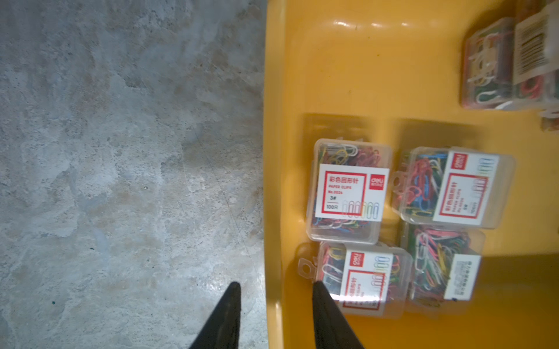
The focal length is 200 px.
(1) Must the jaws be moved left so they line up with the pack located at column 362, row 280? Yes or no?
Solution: No.
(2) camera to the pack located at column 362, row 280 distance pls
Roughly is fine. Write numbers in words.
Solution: Six inches.
